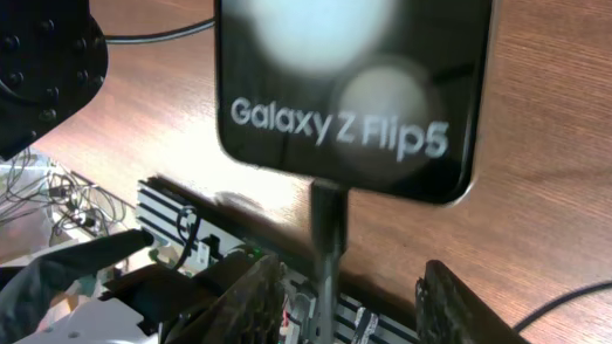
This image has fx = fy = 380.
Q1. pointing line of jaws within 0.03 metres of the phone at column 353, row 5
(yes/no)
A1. No

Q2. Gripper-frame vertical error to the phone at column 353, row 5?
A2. 0.063 metres up.

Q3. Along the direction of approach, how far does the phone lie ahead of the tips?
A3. 0.015 metres.

